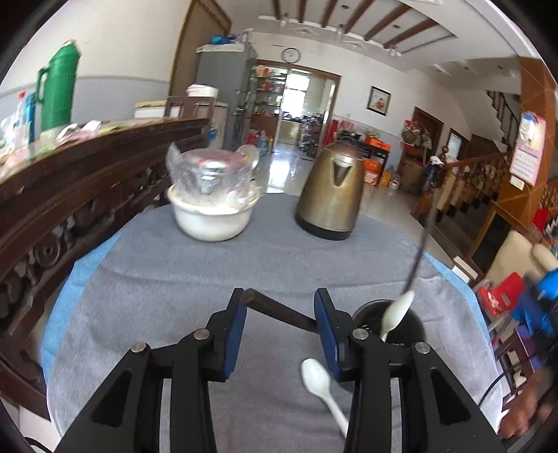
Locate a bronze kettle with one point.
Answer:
(331,195)

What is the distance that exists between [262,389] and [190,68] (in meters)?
2.917

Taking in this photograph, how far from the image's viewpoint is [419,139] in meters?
3.640

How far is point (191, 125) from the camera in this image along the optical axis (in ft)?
1.955

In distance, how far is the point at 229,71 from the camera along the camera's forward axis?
1.958 m

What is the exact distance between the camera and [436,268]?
0.461 metres

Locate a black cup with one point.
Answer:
[371,310]

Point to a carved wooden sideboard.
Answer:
[70,181]

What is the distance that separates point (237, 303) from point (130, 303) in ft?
0.772

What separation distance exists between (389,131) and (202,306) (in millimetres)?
4825

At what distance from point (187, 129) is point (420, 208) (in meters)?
3.138

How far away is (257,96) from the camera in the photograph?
3.573 m

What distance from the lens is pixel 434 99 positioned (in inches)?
119.46

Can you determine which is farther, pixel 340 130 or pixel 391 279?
pixel 340 130

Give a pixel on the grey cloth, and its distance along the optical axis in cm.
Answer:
(195, 279), 30.8 cm

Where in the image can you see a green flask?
(58, 91)

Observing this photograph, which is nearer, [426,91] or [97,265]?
[97,265]

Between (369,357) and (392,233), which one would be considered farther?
(392,233)

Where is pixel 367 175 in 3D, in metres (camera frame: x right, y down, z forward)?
(1.653, -1.192, 3.611)

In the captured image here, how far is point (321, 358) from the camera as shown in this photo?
23.6 centimetres

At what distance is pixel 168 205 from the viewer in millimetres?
475

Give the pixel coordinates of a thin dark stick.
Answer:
(416,262)

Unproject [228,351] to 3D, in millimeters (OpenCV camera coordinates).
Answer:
(-19, 43, 73)
